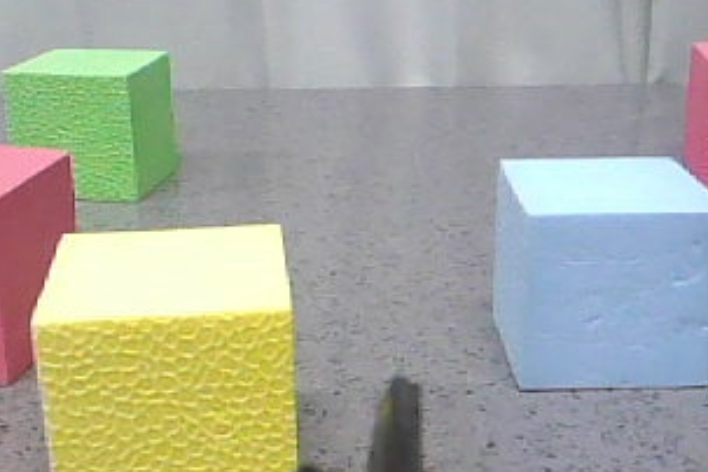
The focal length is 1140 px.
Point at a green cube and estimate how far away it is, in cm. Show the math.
Position in the image: (96, 103)
Endpoints: (8, 125), (174, 125)
Span in the image = 174 - 8 = 166 px
True span ≈ 8.0 cm
Distance = focal length * true span / span in the image = 1140 * 8.0 / 166 = 54.9 cm
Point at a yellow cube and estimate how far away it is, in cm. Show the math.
Position in the image: (164, 330)
Endpoints: (42, 390), (294, 372)
Span in the image = sqrt((294 - 42)^2 + (390 - 372)^2) = 253 px
True span ≈ 5.9 cm
Distance = focal length * true span / span in the image = 1140 * 5.9 / 253 = 26.6 cm
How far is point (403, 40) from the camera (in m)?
0.77
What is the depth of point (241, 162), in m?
0.61
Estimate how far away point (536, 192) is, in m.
0.36
